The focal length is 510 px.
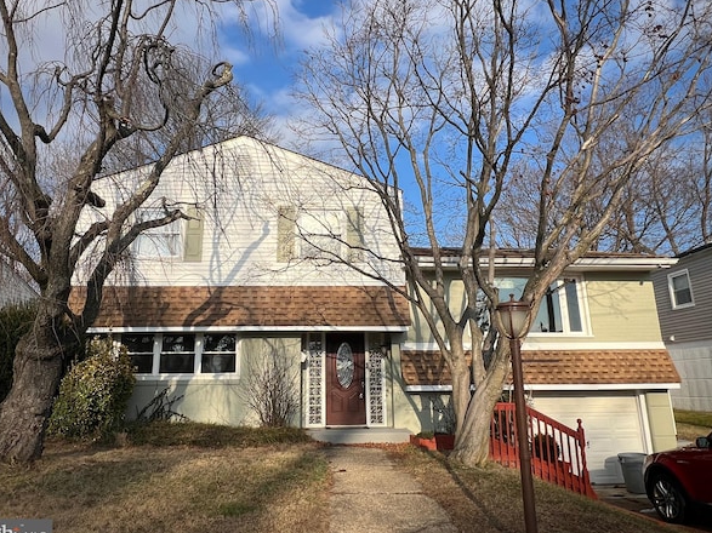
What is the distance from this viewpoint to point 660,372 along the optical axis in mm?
11978

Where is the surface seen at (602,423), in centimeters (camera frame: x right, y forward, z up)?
(587, 1243, -375)

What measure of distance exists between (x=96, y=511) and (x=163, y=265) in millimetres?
7831

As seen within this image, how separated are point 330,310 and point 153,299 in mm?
4173

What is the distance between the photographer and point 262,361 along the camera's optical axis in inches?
469

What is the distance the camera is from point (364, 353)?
40.7 feet

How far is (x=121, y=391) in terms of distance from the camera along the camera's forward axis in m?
10.3

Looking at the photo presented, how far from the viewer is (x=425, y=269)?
12.5 metres

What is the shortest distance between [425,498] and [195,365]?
23.8ft

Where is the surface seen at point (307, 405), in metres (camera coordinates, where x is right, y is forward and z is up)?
(-1.14, 12.02, -3.24)

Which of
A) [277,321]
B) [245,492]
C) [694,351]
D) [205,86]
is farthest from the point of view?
[694,351]

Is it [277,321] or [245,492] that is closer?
[245,492]

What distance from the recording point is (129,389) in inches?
416

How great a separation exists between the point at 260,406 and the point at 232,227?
176 inches

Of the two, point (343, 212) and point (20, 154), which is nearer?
point (20, 154)

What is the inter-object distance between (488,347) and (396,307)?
10.00 feet

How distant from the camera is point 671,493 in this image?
766 centimetres

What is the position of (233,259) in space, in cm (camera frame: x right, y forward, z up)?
(-305, 1269, 17)

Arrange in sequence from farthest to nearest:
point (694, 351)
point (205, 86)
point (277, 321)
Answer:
point (694, 351) > point (277, 321) > point (205, 86)

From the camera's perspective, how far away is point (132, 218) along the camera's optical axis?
35.1ft

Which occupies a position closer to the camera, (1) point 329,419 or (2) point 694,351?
(1) point 329,419

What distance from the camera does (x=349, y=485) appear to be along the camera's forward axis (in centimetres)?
708

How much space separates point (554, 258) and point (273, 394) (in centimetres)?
666
